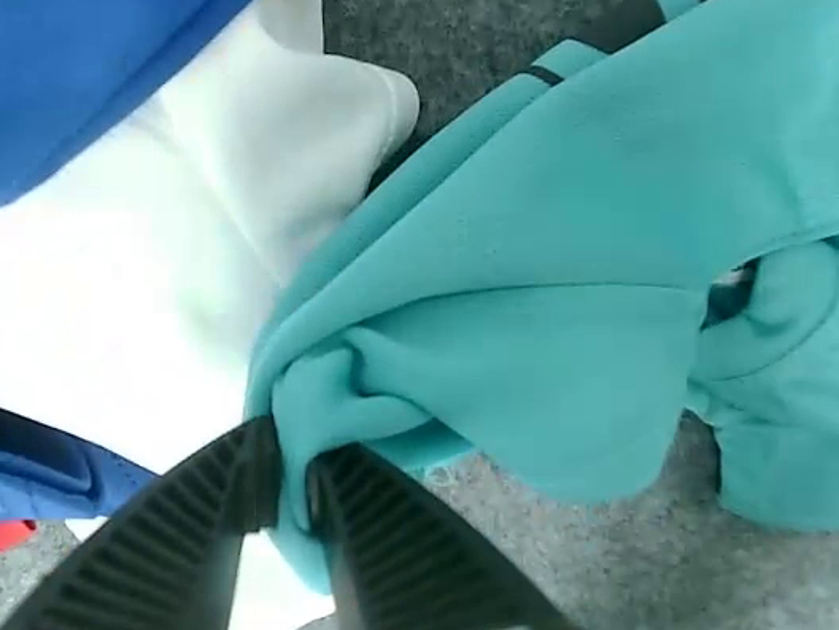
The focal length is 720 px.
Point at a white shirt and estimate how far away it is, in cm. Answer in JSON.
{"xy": [142, 298], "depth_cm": 12.9}
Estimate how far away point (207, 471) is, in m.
0.112
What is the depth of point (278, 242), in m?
0.142
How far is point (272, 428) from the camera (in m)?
0.125
